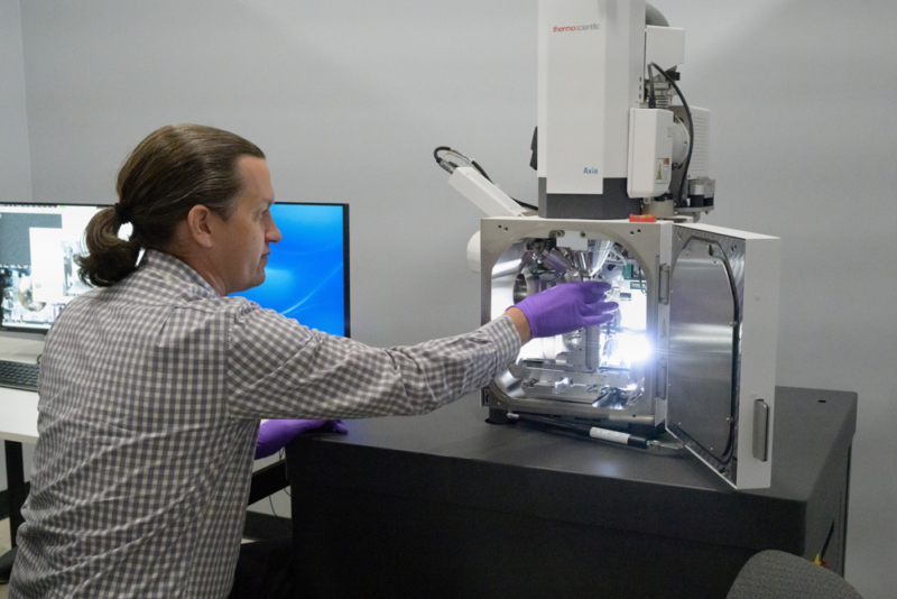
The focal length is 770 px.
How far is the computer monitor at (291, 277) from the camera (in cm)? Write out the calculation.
Edge pixels: (309, 203), (309, 327)
Actual size: about 29.8 cm
Apparent size = 327 - 203 = 124 px
Depth = focal length * actual size / apparent size = 770 * 29.8 / 124 = 185.0 cm
